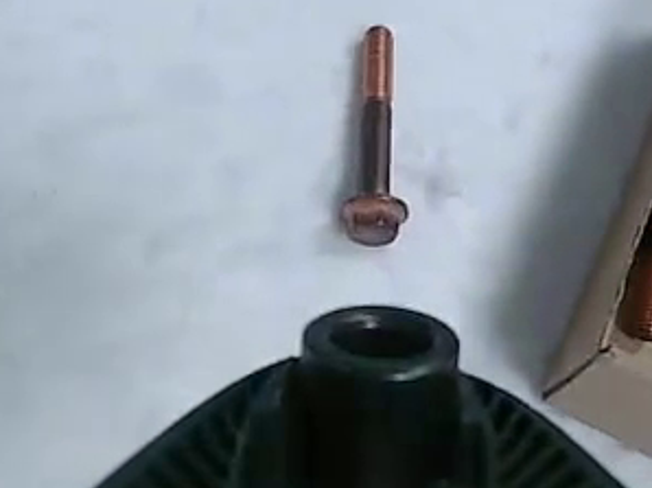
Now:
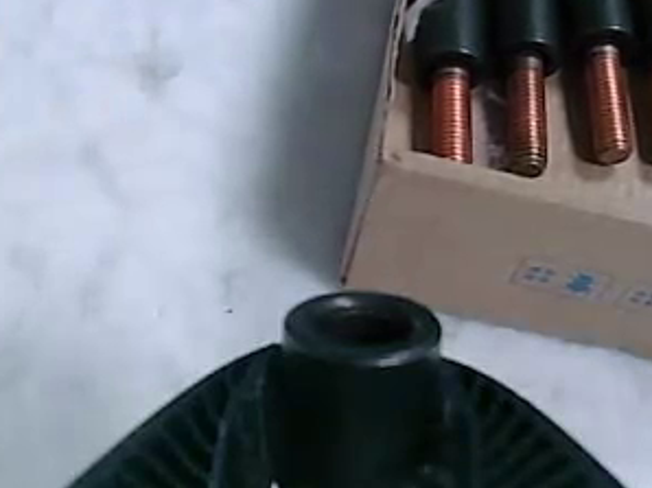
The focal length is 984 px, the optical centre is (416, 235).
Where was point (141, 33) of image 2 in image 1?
[434, 154]
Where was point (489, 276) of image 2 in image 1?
out of view
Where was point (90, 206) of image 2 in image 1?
[374, 293]
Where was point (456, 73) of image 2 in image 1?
out of view
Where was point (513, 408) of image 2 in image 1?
on the gripper
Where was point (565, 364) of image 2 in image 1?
out of view
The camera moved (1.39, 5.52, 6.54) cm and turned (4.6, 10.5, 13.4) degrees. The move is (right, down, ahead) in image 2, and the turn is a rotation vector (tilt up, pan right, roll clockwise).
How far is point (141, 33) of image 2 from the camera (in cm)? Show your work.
Same point in image 1: (434, 154)
Lens distortion: small
Without the rotation = (434, 154) rotated by (-4.6, -10.5, -13.4) degrees = (244, 251)
Shift in y = 251 - 33 = 218 px
Pixels from centre = 251 - 235 = 16 px
Depth = (focal length × move down - pixels from centre × move ahead) / shift = (984 × 5.52 - 16 × 6.54) / 218 = (5431.68 - 104.64) / 218 = 5327.04 / 218 = 24.4 cm
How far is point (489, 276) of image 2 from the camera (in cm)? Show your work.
Same point in image 1: out of view, so can't triangulate
Depth ≈ 20.0 cm
